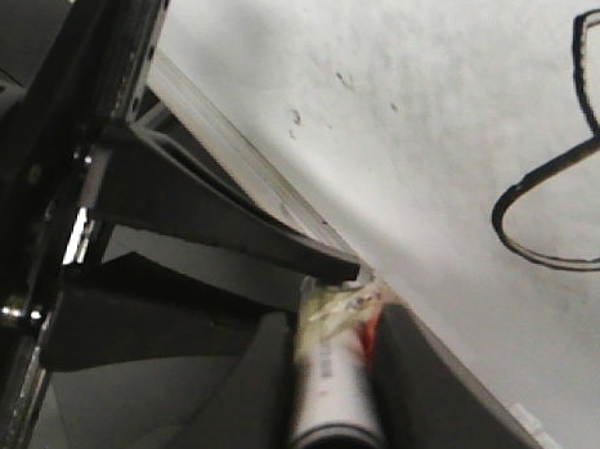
[request] How much more remote from the camera is pixel <34, 411> than pixel <346, 315>?
A: 141 mm B: 50 mm C: 84 mm D: 30 mm
[reply] B: 50 mm
[request] From the camera's point of view, is pixel <486, 386> or pixel <573, 131> farther away?
A: pixel <573, 131> B: pixel <486, 386>
[reply] B: pixel <486, 386>
[request] which one is more distant pixel <514, 273> or pixel <249, 418>
A: pixel <514, 273> B: pixel <249, 418>
[reply] A: pixel <514, 273>
[request] How far does pixel <493, 173> lie from the point of view of this shot?
A: 120 mm B: 505 mm C: 313 mm D: 194 mm
[reply] D: 194 mm
[request] I want to know how far pixel <346, 315> is from pixel <34, 411>.
A: 22 mm B: 48 mm C: 104 mm
[reply] C: 104 mm
